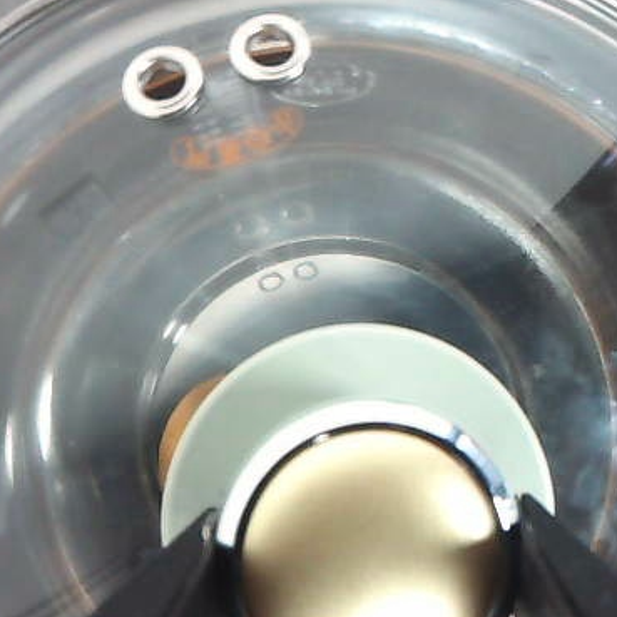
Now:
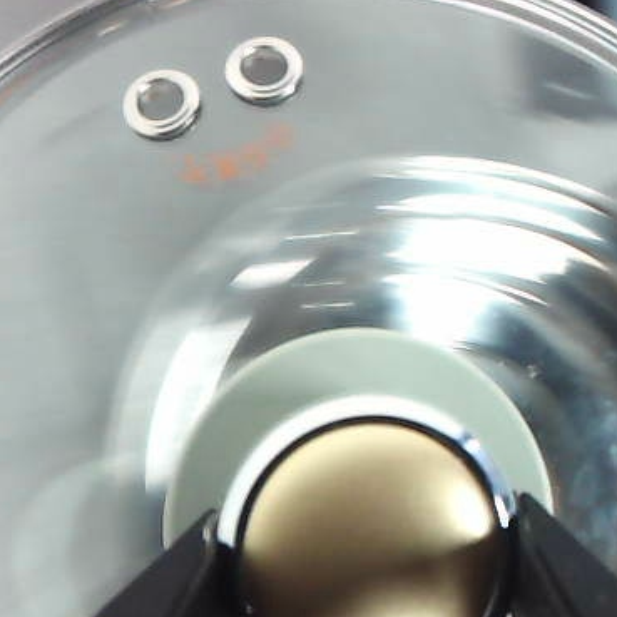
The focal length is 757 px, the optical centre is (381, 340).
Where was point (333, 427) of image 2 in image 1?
moved
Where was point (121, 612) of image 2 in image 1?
on the gripper
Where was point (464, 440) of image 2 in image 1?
moved
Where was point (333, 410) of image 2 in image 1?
moved
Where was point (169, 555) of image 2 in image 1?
on the gripper
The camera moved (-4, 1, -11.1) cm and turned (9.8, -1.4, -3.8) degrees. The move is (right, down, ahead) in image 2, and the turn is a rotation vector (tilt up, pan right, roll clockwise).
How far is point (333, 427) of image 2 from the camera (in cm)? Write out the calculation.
In image 1: it moved, so can't triangulate
Estimated depth: about 11.2 cm
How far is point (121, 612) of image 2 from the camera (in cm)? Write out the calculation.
In image 1: it moves with the camera, so can't triangulate
Estimated depth: about 9.0 cm
